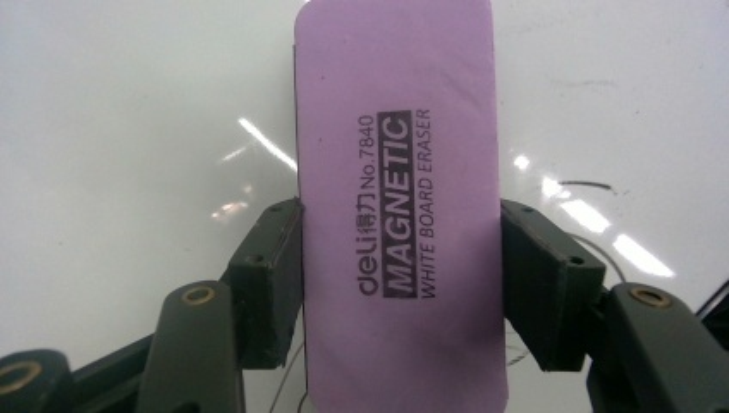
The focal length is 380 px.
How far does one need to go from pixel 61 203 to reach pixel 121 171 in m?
0.03

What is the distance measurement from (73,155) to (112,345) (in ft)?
0.23

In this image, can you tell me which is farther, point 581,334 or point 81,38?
point 81,38

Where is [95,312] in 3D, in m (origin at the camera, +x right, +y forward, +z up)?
(-0.096, 0.132, -0.038)

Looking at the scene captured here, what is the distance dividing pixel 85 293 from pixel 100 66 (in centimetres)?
8.2

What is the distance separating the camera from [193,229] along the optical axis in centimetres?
13.6

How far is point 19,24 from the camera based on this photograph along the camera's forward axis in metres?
0.13

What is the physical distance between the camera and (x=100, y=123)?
134 millimetres

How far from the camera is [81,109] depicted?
13.4cm

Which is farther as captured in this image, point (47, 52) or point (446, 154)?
point (47, 52)

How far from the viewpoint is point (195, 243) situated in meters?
0.14

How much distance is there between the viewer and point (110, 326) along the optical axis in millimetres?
132

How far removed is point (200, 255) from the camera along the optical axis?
135 mm

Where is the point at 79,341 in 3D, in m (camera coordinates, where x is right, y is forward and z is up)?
(-0.102, 0.133, -0.049)

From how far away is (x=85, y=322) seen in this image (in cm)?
13.3

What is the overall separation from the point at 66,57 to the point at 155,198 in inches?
2.38

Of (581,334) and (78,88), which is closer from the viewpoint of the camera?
(581,334)
